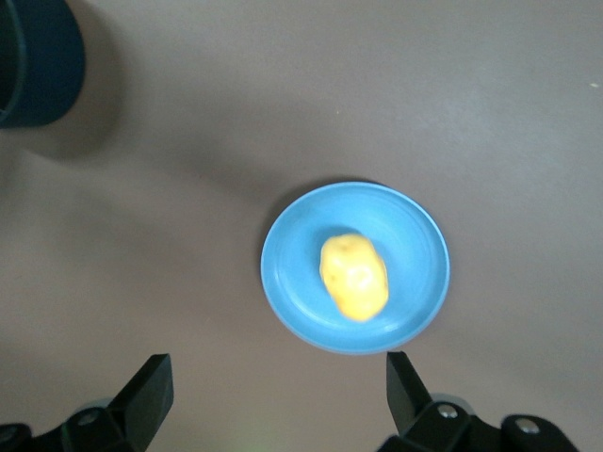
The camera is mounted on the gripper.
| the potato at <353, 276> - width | 2.5 inches |
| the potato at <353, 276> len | 3.5 inches |
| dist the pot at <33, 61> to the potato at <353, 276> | 13.3 inches |
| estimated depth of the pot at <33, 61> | 12.0 inches |
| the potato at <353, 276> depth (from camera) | 13.8 inches |
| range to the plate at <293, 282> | 16.1 inches |
